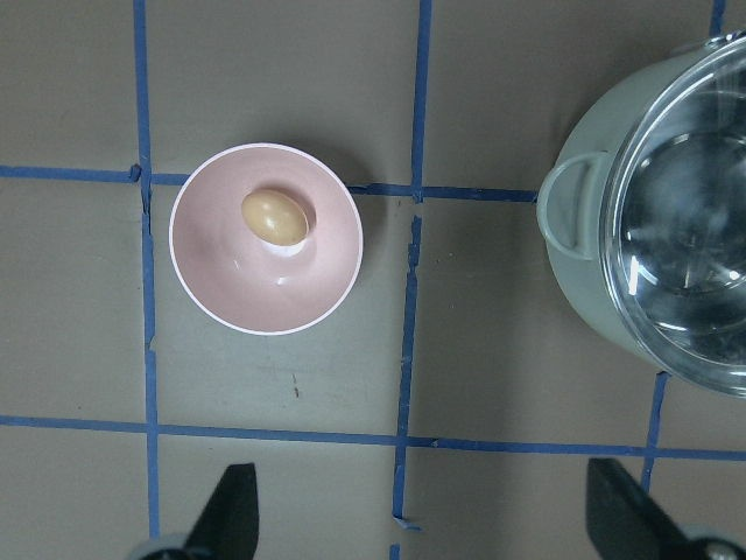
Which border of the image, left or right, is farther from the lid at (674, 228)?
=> left
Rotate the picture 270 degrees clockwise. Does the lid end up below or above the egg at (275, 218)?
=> above
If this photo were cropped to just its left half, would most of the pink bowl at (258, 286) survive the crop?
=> yes
